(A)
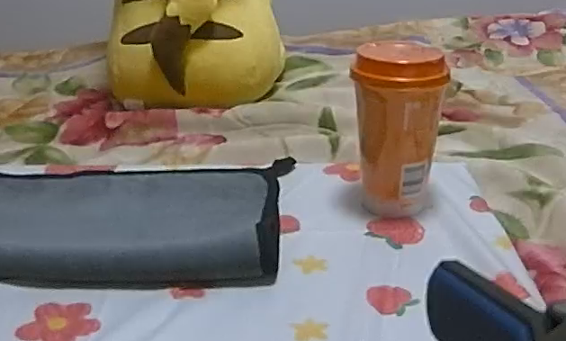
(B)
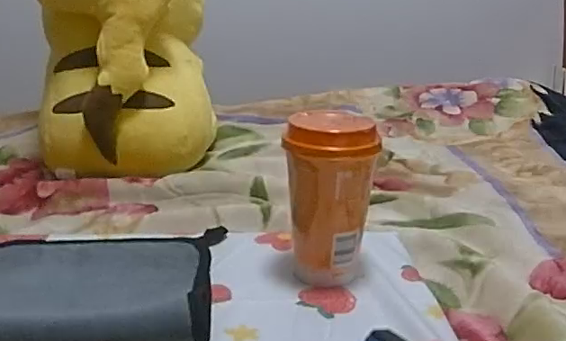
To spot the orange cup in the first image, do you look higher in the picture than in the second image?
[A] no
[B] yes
B
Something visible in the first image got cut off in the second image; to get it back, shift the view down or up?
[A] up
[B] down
B
